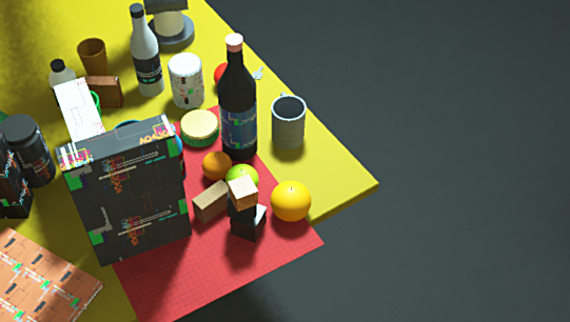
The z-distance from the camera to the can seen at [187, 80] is 1.4 m.
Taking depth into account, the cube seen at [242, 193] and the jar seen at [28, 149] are 0.4 m apart.
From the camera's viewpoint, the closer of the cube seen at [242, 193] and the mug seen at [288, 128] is the cube.
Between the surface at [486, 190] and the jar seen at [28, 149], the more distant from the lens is the surface at [486, 190].
